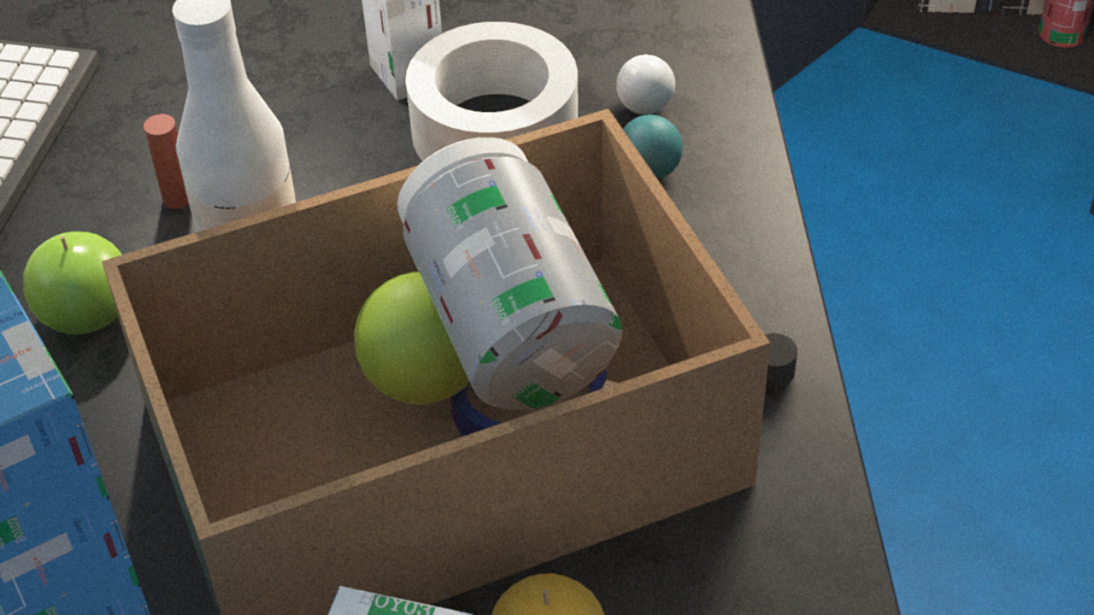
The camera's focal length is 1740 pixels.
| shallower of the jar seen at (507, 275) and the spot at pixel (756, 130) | the jar seen at (507, 275) |
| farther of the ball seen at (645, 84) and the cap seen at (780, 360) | the ball |
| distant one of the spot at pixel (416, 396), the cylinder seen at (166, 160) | the cylinder seen at (166, 160) |
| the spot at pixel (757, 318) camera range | 106.0 centimeters |
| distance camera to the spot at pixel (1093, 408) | 201.6 centimeters |
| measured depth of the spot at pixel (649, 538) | 95.2 centimeters |
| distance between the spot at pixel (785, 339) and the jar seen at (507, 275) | 22.3 centimeters |
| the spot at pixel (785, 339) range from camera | 102.1 centimeters |
